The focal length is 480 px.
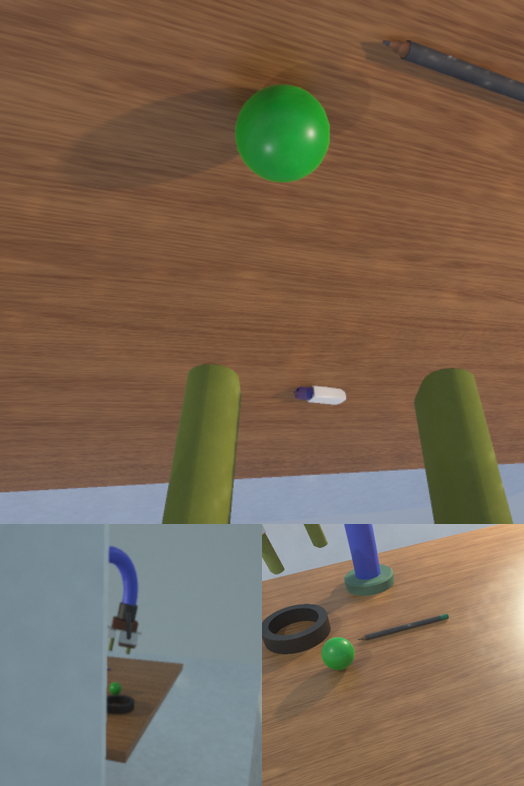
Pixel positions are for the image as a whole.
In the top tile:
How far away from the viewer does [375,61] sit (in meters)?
0.220

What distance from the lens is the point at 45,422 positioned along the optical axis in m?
0.452

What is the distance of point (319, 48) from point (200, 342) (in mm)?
244

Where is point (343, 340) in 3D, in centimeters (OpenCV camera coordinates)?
(7.0, 6.7, 41.1)

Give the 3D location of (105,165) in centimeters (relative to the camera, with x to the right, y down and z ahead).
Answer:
(-7.8, -4.8, 24.6)

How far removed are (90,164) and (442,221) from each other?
0.701 feet

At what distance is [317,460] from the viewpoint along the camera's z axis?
0.648m

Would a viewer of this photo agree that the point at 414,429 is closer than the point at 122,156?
No

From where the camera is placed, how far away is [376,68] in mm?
222

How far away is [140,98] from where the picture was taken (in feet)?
0.724

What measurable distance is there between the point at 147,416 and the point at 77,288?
0.205 meters

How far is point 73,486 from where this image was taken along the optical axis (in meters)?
0.590

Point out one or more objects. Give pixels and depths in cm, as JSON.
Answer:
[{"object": "pen", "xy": [493, 81], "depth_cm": 22.6}, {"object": "ball", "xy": [282, 133], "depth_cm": 19.8}, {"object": "plug", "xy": [320, 394], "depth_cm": 46.6}]

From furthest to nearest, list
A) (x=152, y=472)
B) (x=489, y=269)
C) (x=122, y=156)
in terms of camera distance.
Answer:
1. (x=152, y=472)
2. (x=489, y=269)
3. (x=122, y=156)

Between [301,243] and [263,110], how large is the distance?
12.3cm

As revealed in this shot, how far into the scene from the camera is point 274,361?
0.423 metres

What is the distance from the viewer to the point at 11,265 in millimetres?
292

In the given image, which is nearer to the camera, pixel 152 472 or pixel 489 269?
pixel 489 269
